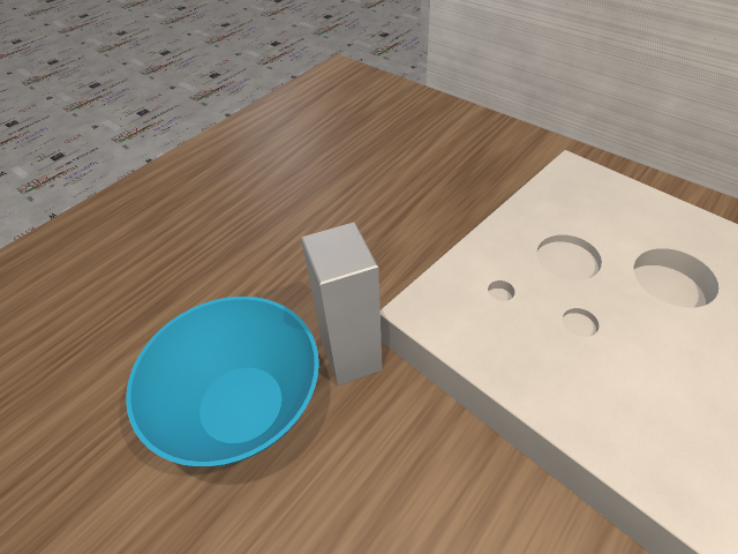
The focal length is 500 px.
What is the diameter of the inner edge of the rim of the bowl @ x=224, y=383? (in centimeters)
approximately 10 cm
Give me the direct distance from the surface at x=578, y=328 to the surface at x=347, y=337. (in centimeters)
approximately 14 cm
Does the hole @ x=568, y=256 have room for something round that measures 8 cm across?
no
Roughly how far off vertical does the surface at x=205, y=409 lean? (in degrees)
approximately 88 deg
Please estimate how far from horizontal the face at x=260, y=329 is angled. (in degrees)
approximately 57 deg
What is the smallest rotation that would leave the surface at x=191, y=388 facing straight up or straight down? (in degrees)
approximately 52 deg
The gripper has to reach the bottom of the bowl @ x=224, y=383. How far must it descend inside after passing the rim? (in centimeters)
approximately 4 cm
